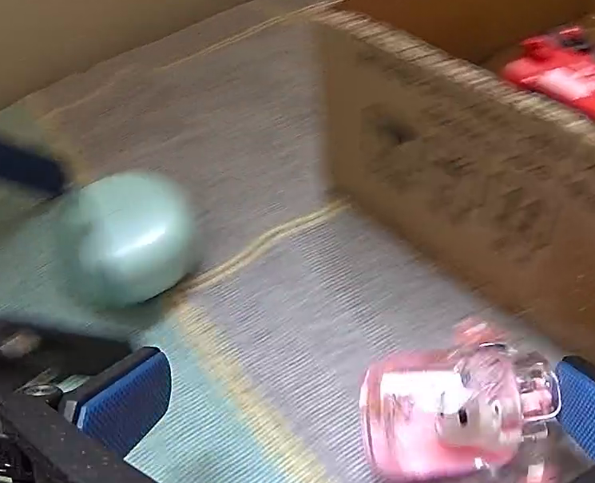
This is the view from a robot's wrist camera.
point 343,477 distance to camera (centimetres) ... 15.8
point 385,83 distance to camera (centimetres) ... 17.1
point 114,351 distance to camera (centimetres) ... 17.5
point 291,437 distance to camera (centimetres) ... 16.8
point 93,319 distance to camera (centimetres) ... 20.2
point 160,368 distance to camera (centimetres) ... 12.5
